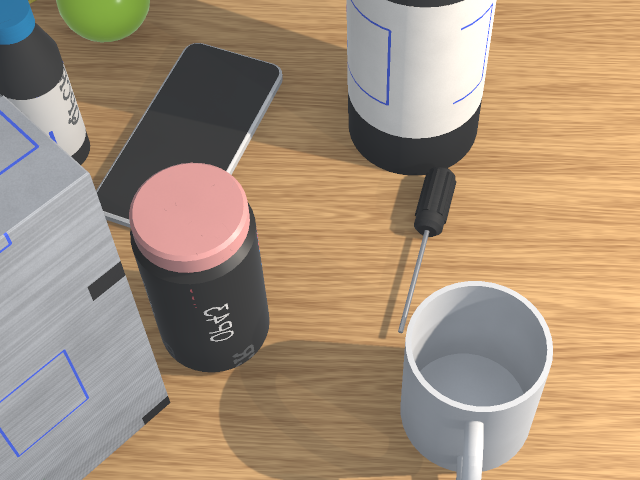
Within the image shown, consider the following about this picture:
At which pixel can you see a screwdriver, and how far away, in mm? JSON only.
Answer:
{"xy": [430, 217], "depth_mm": 684}

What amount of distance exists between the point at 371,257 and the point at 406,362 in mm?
135

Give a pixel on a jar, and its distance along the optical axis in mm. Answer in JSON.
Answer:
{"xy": [201, 265], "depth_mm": 550}

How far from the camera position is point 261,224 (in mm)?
708

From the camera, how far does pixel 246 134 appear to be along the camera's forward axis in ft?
2.420

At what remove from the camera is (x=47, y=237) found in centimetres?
45.5

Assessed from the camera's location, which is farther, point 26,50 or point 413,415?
point 26,50

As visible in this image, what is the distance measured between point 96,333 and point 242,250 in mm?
86

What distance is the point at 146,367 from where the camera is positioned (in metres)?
0.592

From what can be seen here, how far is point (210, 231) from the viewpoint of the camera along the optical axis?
0.552 metres

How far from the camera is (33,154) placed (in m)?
0.455

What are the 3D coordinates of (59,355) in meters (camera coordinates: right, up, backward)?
(-0.123, -0.055, -0.519)

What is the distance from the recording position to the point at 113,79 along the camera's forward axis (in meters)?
0.778

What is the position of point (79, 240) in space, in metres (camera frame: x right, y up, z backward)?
(-0.104, 0.000, -0.473)

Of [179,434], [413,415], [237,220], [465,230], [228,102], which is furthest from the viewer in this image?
[228,102]

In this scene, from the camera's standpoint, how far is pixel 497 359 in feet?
2.106

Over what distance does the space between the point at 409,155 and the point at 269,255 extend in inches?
4.37

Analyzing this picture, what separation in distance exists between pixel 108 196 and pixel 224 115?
0.321 ft

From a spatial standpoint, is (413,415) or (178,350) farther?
(178,350)
